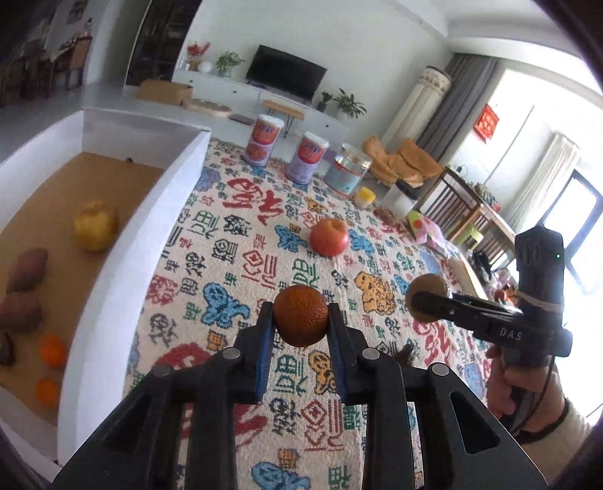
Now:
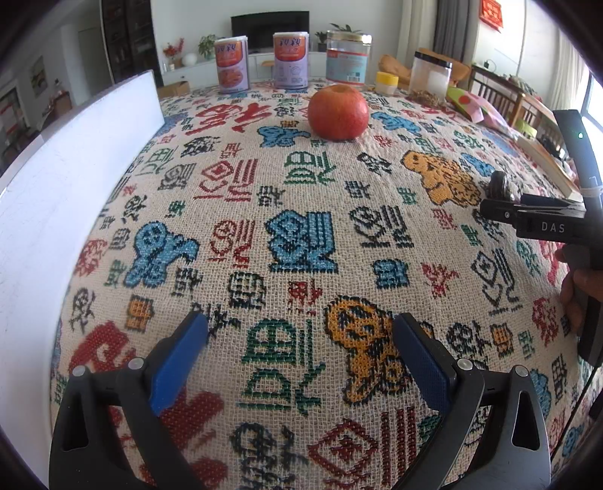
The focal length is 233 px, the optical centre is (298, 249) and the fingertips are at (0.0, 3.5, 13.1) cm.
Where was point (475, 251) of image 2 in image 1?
[379, 340]
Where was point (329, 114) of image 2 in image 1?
[326, 242]
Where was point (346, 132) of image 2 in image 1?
[330, 254]
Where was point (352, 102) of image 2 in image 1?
[341, 239]
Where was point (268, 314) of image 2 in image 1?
[286, 352]
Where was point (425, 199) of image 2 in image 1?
[361, 308]
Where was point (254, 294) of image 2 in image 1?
[279, 342]
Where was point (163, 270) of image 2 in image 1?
[229, 319]
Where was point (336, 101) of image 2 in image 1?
[333, 237]
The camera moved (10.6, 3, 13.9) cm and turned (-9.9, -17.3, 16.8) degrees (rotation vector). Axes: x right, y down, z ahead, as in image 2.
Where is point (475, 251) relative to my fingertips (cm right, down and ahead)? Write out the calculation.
Match in image 1: (379, 340)
Lens distortion: too large to triangulate
Depth ~ 13.8 cm
Right of the camera ~ 13.3 cm
Down from the camera ~ 0.1 cm
Offset = (right, down, depth) - fingertips = (13.3, 0.1, 13.8) - (0.0, 3.5, 13.1) = (13.3, -3.4, 0.7) cm
Is that point where the fingertips would close? no
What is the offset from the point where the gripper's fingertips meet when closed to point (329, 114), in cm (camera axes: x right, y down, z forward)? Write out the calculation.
Match in image 1: (326, 242)
Lens distortion: too large to triangulate
Depth ~ 19.5 cm
Right of the camera ~ 3.0 cm
Down from the camera ~ -13.0 cm
Offset = (right, down, depth) - fingertips = (3.0, -13.0, 19.5) - (0.0, 3.5, 13.1) = (3.0, -16.5, 6.4) cm
Is that point where the fingertips would close? no
